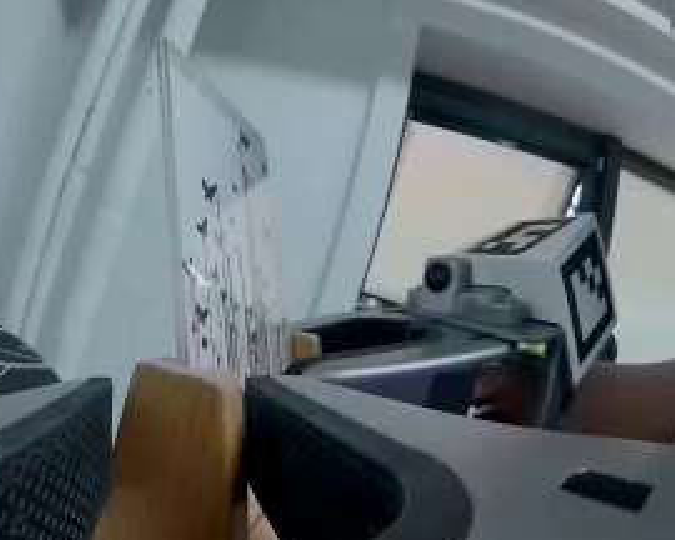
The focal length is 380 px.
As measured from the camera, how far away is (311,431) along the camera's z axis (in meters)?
0.094

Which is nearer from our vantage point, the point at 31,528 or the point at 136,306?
the point at 31,528

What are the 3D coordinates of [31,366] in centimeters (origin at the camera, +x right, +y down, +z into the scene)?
(-49.8, 19.6, 50.6)

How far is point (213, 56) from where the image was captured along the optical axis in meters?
0.964

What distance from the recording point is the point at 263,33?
98.5 centimetres

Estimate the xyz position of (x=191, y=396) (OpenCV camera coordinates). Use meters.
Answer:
(-0.038, 0.036, 0.099)

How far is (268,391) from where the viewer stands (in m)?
0.108

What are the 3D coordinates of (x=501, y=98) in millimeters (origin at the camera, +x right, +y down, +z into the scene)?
(626, -577, 1355)

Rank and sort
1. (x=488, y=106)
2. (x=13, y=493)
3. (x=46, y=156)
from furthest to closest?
(x=488, y=106) > (x=46, y=156) > (x=13, y=493)

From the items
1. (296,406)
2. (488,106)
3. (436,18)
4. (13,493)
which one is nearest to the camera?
(13,493)

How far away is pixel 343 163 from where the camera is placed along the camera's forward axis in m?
1.039

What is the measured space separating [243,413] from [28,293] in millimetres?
943

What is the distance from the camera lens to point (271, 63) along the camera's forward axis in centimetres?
99.5

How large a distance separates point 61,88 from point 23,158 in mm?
264

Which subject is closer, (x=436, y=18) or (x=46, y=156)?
(x=46, y=156)

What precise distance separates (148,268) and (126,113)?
0.438 meters

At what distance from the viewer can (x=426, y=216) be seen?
1.362m

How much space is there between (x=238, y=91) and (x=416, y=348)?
1024mm

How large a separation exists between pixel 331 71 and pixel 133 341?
0.965 meters

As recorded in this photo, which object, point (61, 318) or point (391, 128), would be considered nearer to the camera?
point (61, 318)

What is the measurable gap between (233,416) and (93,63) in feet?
3.212

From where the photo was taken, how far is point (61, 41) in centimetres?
83.5

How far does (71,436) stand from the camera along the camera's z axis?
0.076m
